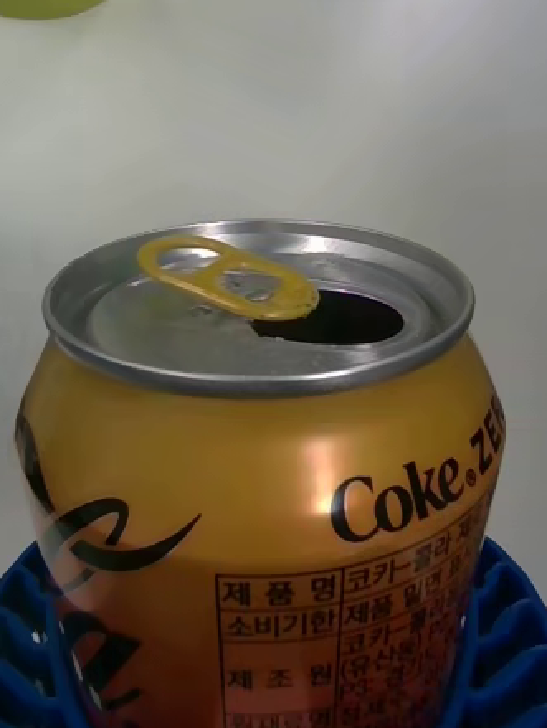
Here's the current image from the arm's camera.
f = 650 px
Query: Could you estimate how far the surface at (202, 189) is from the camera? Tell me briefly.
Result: Maybe 46.2 centimeters.
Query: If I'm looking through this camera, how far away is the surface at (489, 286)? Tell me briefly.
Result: I'd say 48.4 centimeters.
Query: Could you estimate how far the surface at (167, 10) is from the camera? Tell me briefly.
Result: Close to 48.7 centimeters.
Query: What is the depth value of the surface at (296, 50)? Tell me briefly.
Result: I'd say 49.9 centimeters.
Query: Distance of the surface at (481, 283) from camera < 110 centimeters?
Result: yes
